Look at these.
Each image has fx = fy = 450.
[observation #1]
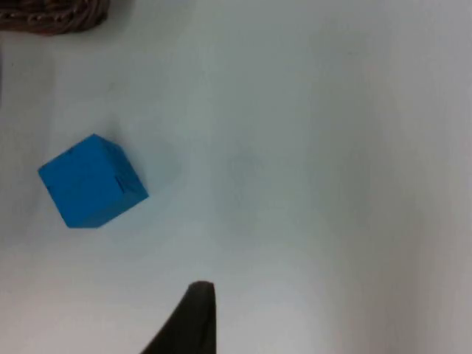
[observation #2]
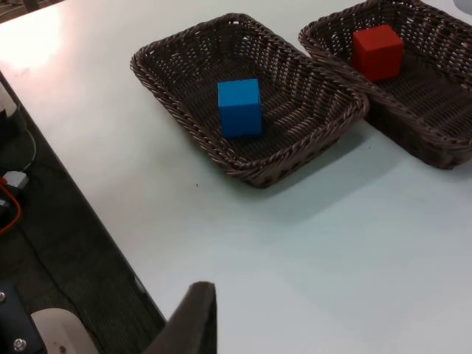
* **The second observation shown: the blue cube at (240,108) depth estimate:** 528 millimeters
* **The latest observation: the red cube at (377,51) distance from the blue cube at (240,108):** 196 millimeters
